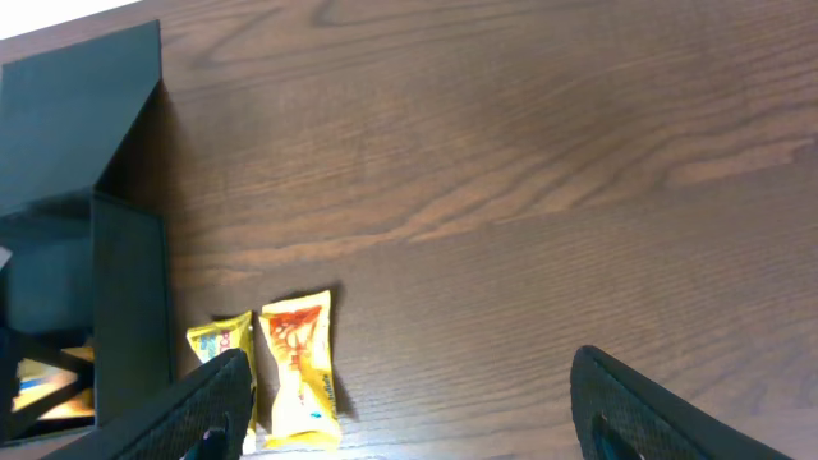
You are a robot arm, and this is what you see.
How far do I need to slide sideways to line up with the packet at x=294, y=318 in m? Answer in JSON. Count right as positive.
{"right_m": -0.093}
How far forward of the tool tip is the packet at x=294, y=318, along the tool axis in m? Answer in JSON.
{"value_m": 0.208}
